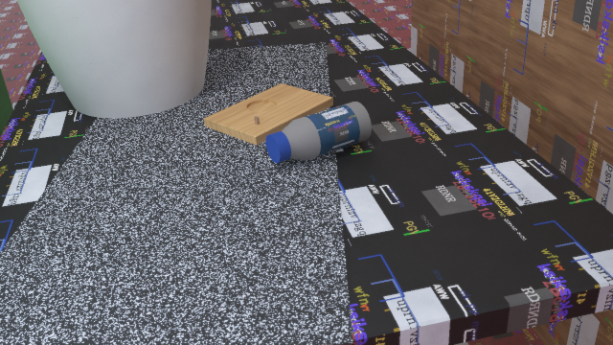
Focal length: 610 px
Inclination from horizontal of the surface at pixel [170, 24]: 80 degrees
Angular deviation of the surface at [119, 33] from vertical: 10 degrees
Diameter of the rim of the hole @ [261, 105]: 0.038 meters
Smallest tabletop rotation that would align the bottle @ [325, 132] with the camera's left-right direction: 31 degrees
